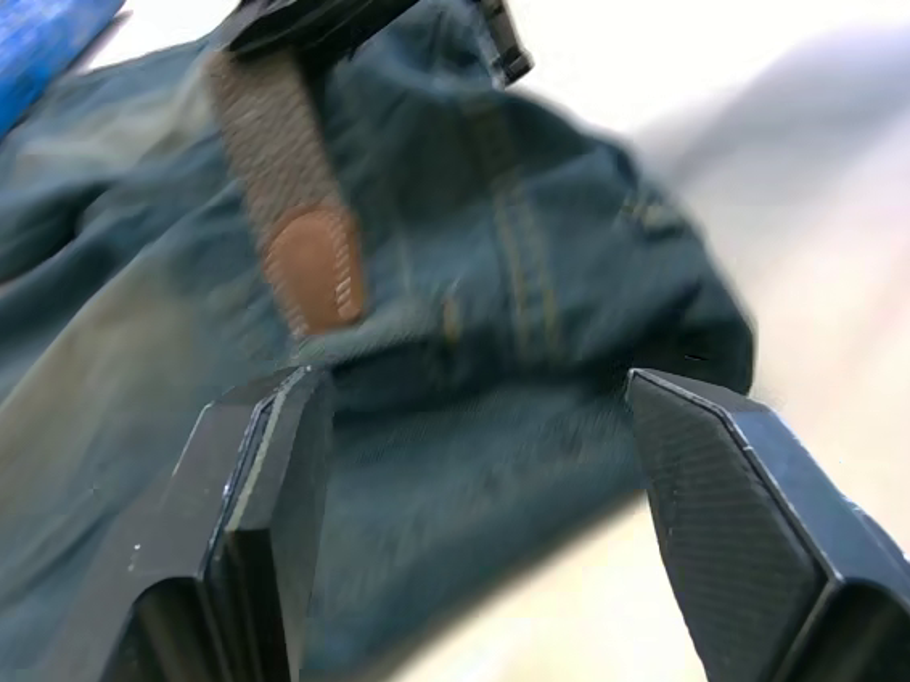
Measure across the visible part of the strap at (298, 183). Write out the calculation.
Actual size ≈ 3.1 cm
Edges: (246, 200), (332, 173)
Size in the image = sqrt((332 - 246)^2 + (200 - 173)^2) = 90 px
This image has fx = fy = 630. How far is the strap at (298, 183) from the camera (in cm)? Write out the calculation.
Distance = focal length * actual size / size in the image = 630 * 3.1 / 90 = 21.7 cm
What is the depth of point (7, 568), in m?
0.206
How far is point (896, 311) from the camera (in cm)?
17.2
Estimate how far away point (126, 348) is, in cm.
25.5
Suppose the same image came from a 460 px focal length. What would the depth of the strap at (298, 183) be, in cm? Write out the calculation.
Distance = focal length * actual size / size in the image = 460 * 3.1 / 90 = 15.8 cm
